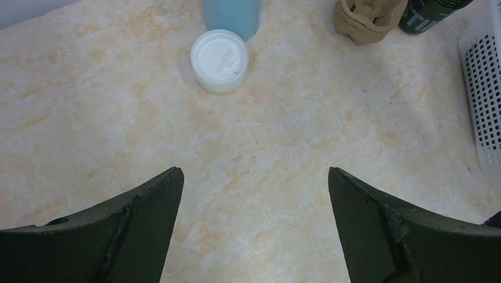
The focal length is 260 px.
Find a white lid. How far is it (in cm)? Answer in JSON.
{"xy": [220, 53], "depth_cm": 41.7}
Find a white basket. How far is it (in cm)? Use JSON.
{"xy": [479, 40], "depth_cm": 44.9}
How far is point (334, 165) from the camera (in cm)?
44.0
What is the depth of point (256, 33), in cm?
48.3
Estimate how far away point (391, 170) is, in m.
0.447
